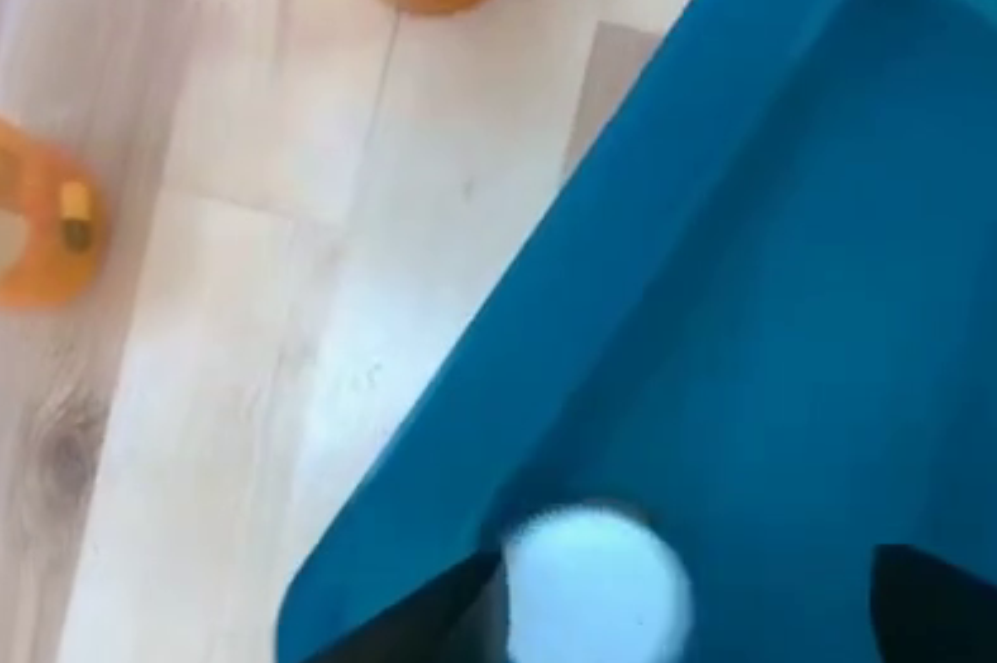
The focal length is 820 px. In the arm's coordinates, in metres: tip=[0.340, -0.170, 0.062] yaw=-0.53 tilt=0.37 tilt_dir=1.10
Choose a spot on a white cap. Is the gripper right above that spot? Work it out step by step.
White cap: pixel (595, 601)
Going straight down, the gripper lands at: (682, 576)
Gap right in the image ≈ -0.012 m
Gap up in the image ≈ -0.003 m
Image right, in the arm's axes = (cos(yaw), sin(yaw)) = (cos(-0.53), sin(-0.53)) = (0.863, -0.506)
Image up, in the arm's axes = (-sin(yaw), cos(yaw)) = (0.506, 0.863)
Move = gap right × image right + gap up × image up = -0.012 × (0.863, -0.506) + (-0.003) × (0.506, 0.863) = (-0.012, 0.003) m
New position = tip + move = (0.340, -0.170) + (-0.012, 0.003) = (0.328, -0.167) m
Distance to move = √((-0.012)² + 0.003²) = 0.012 m
Lined up (within 0.02 m)? 0.012 < 0.02, so yes
